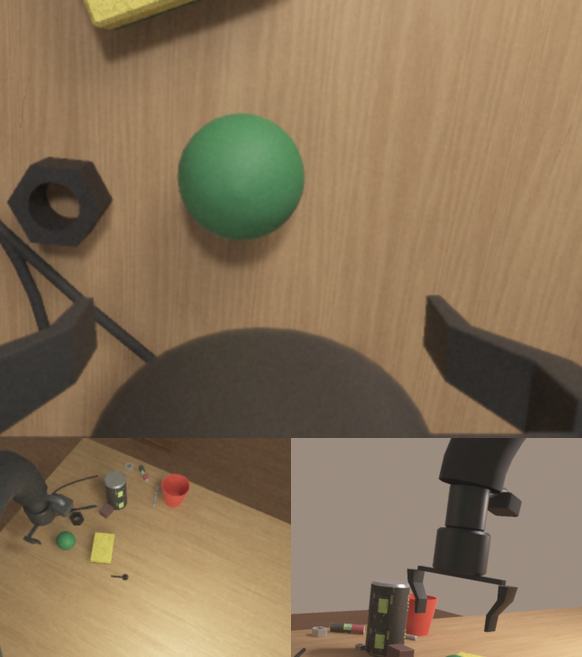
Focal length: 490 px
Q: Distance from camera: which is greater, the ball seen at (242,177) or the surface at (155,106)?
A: The surface at (155,106)
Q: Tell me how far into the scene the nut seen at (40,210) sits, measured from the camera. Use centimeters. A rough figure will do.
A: 24 cm
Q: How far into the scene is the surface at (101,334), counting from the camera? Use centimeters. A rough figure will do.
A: 27 cm
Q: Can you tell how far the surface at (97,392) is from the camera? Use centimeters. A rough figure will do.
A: 29 cm
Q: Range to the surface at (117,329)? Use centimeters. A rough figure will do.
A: 27 cm
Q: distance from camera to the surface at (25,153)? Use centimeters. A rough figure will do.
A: 24 cm
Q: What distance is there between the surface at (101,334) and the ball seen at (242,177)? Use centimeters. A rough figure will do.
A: 14 cm
